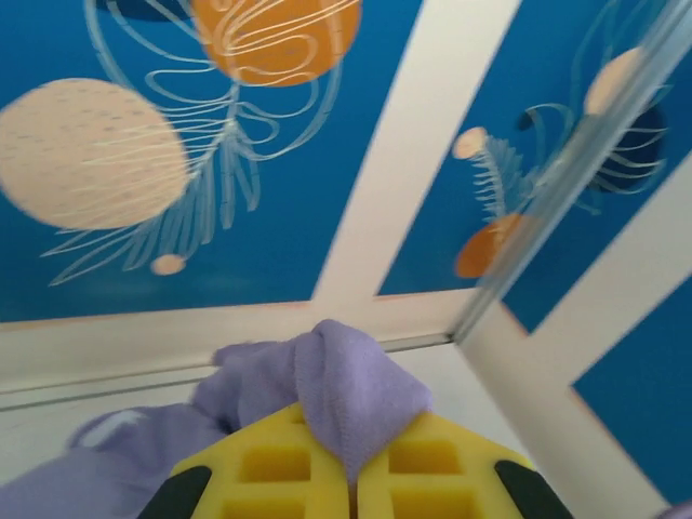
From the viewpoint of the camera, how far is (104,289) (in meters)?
0.529

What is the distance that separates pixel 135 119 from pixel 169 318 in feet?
0.976

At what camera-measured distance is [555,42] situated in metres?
0.545

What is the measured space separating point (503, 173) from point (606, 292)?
260 mm

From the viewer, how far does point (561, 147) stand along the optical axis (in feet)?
2.271

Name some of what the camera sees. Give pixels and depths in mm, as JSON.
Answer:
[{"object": "lavender t-shirt", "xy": [346, 389], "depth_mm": 75}]

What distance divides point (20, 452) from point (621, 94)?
97.0 centimetres

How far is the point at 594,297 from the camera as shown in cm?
71.0

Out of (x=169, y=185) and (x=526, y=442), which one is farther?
(x=526, y=442)

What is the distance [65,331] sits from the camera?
548 millimetres

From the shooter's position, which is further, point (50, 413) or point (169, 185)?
point (50, 413)

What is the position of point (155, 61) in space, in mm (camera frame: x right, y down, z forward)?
(-175, -181, 385)

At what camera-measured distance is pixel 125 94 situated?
39.4 centimetres

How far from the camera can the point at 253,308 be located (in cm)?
66.1

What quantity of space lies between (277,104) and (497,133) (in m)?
0.334

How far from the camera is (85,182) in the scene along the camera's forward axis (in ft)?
1.423

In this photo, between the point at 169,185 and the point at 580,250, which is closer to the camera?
the point at 169,185

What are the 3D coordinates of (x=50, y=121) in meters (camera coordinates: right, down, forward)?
(-0.271, -0.125, 0.384)
